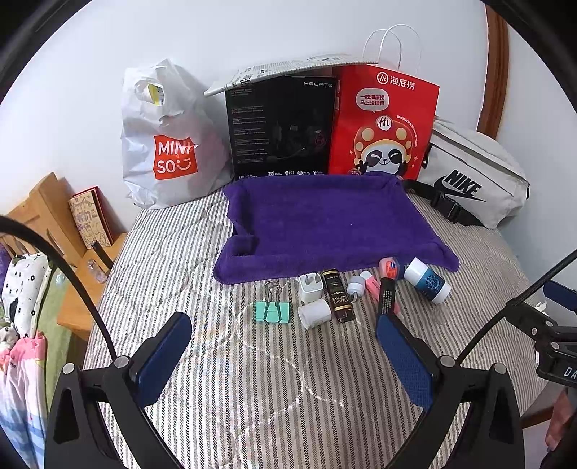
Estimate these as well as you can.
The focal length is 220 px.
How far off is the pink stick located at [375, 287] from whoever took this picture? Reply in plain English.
The distance between the lens and the pink stick located at [375, 287] is 11 in.
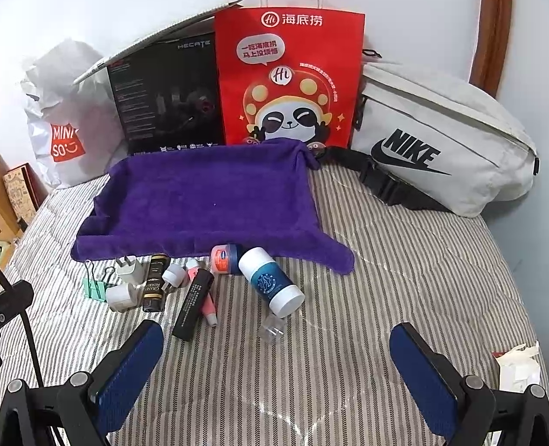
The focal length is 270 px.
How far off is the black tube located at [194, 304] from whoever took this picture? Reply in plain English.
The distance between the lens and the black tube located at [194, 304] is 10 in.
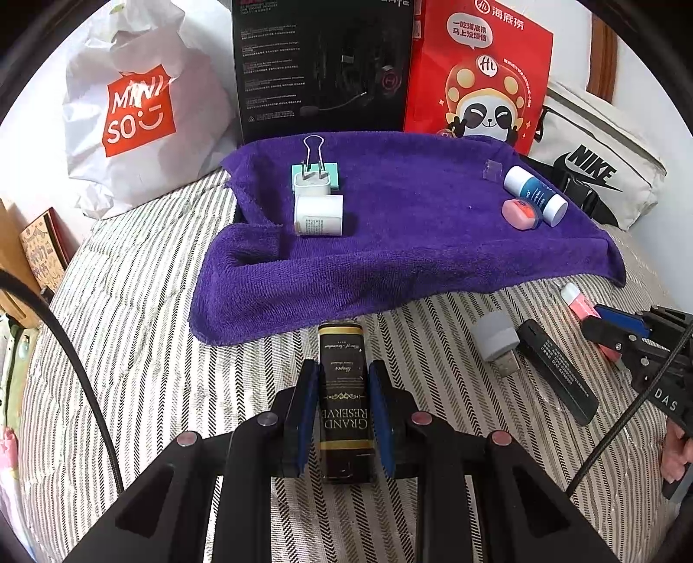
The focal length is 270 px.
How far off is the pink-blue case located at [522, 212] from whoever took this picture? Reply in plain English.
The distance between the lens and the pink-blue case located at [522, 212] is 7 in.
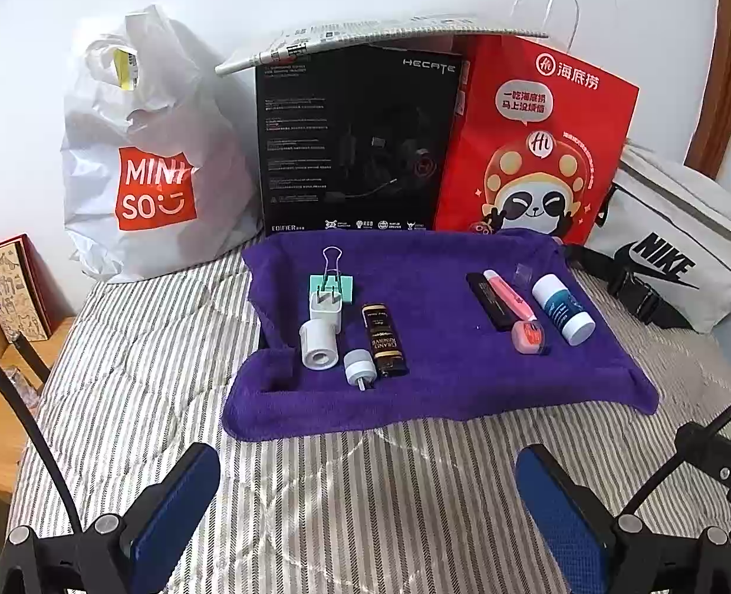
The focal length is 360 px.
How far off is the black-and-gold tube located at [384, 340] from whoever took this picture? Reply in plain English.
The distance between the lens and the black-and-gold tube located at [384, 340] is 12 in.
